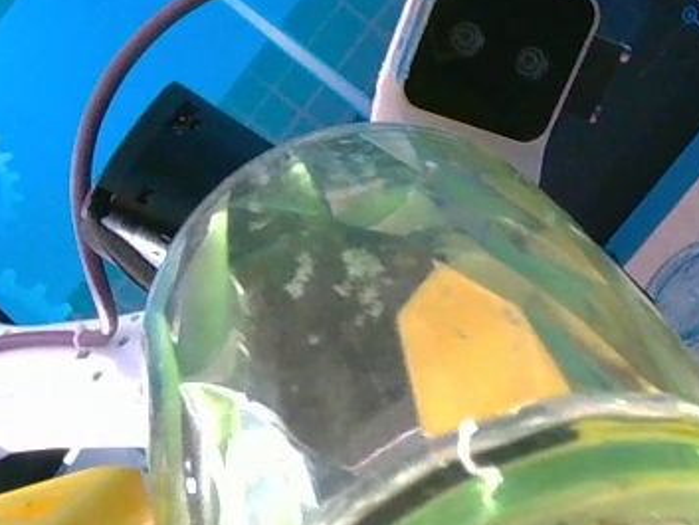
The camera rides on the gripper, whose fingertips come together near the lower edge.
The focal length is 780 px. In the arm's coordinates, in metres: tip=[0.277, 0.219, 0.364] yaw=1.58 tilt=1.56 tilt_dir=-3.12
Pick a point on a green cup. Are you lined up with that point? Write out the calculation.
Green cup: pixel (478, 389)
Spot straight below the gripper: (471, 504)
Error right in the image ≈ 0.021 m
Error up in the image ≈ -0.013 m, ignoring height (the point only appears above the landing spot because of the viewpoint)
Image right, in the arm's axes = (cos(yaw), sin(yaw)) = (cos(1.58), sin(1.58)) = (-0.009, 1.000)
Image up, in the arm's axes = (-sin(yaw), cos(yaw)) = (-1.000, -0.009)
Move = error right × image right + error up × image up = 0.021 × (-0.009, 1.000) + (-0.013) × (-1.000, -0.009) = (0.013, 0.021) m
Target = tip + move = (0.277, 0.219) + (0.013, 0.021) = (0.290, 0.240) m
Distance to move = √(0.013² + 0.021²) = 0.025 m
Lined up (within 0.02 m)? 0.025 ≥ 0.02, so no
